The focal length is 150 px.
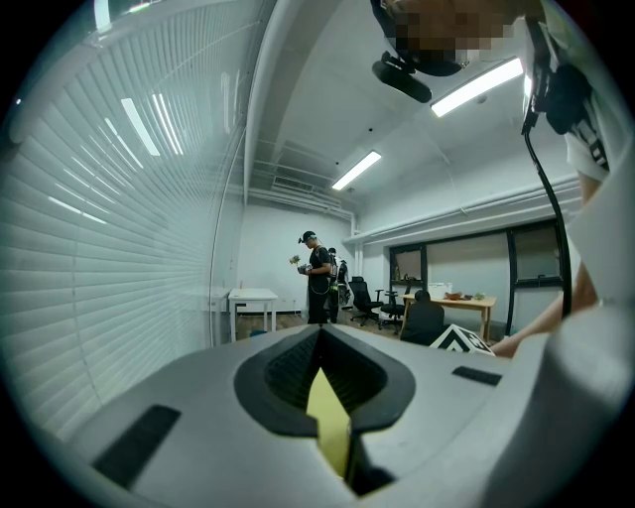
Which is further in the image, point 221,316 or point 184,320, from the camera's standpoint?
point 221,316

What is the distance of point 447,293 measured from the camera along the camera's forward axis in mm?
1674

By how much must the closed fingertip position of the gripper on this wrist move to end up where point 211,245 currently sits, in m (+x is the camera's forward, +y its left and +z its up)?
(0.804, 0.744, 0.103)

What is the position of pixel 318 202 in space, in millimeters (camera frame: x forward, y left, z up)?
(3628, -28, 1247)

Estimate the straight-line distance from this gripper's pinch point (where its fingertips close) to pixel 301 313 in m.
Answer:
3.72

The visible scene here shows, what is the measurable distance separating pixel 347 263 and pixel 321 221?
1.43 m

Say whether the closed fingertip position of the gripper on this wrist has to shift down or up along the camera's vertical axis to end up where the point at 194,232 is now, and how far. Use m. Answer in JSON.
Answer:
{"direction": "up", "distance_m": 0.150}

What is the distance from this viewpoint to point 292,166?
3.17 metres

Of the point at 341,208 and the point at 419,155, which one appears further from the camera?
the point at 341,208

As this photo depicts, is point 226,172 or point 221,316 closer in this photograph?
point 226,172

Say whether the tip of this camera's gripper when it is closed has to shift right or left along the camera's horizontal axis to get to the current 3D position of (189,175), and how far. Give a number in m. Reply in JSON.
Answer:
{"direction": "left", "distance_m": 0.505}

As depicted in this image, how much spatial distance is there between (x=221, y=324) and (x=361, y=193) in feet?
14.03

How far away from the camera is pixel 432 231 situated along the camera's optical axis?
2.39m

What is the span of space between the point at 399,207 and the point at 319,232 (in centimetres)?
210.0

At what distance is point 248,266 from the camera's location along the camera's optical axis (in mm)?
3085

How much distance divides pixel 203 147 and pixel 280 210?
3.18 metres

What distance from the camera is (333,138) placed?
2.38 meters

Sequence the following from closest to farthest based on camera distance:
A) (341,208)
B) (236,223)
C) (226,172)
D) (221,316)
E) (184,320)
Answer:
(184,320), (226,172), (221,316), (236,223), (341,208)

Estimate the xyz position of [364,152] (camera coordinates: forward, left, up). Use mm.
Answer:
(2633, -948, 2041)

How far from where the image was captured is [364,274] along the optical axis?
4.10 meters

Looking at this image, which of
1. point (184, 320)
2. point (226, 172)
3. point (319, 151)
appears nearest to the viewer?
point (184, 320)

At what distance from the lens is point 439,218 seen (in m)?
2.18

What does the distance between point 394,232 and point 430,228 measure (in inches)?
33.01

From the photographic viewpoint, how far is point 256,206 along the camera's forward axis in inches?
131.00

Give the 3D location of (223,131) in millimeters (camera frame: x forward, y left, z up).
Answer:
(667, 568, 734)

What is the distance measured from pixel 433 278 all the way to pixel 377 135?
3.03 metres

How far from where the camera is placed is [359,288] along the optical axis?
3.52 meters
